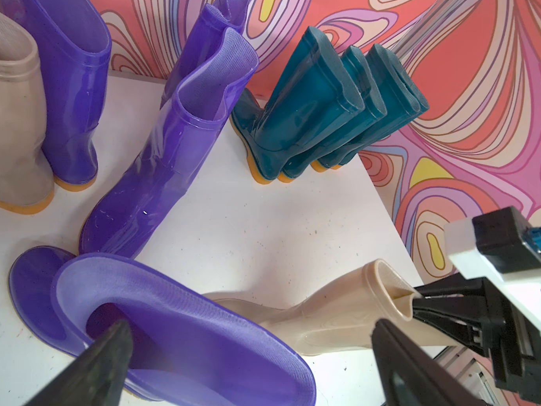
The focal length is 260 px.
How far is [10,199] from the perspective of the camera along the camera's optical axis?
310 mm

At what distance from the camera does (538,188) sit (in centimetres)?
61.1

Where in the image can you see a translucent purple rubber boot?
(199, 343)

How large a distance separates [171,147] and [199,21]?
15.9cm

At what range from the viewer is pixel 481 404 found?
2.64 inches

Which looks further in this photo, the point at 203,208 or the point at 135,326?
the point at 203,208

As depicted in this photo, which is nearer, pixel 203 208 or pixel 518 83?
pixel 203 208

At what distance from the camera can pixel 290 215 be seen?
61.4 cm

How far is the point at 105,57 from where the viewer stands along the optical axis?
8.09 inches

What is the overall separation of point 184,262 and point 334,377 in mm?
333

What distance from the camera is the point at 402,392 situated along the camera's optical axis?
87mm

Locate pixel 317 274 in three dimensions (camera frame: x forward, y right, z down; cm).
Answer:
(58.2, 9.8, 14.1)

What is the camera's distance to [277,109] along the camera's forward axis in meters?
0.498

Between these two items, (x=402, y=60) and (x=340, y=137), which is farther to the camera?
(x=402, y=60)

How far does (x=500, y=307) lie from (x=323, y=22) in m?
0.650

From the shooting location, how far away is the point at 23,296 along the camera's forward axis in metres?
0.287

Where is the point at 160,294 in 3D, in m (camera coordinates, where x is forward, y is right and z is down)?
(0.176, -0.074, 0.057)

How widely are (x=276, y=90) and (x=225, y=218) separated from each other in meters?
0.252
